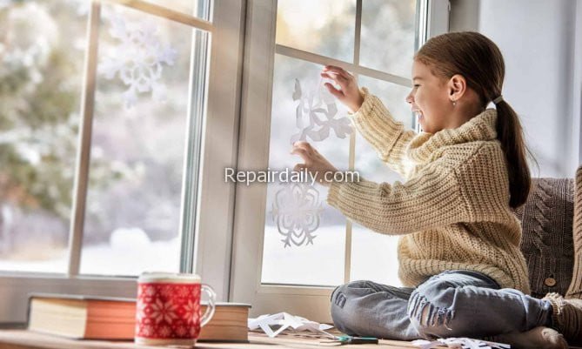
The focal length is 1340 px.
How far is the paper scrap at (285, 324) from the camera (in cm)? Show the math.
Opposite edges: (247, 326), (331, 326)
True size ~ 16.1 cm
Size in pixels = 331 - 247 = 84 px
Distance = focal length * true size / size in pixels = 1340 * 16.1 / 84 = 256.8 cm
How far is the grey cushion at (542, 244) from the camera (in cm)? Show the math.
Opposite edges: (543, 177), (543, 295)
True size ~ 25.8 cm
Size in pixels = 295 - 177 = 118 px
Distance = focal length * true size / size in pixels = 1340 * 25.8 / 118 = 293.0 cm
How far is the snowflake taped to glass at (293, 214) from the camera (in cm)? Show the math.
Opposite edges: (297, 182), (297, 246)
True size ~ 13.6 cm
Size in pixels = 246 - 182 = 64 px
Distance = focal length * true size / size in pixels = 1340 * 13.6 / 64 = 284.8 cm
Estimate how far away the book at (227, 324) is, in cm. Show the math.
Opposite edges: (200, 331), (248, 331)
True size ~ 8.0 cm
Size in pixels = 248 - 200 = 48 px
Distance = focal length * true size / size in pixels = 1340 * 8.0 / 48 = 223.3 cm
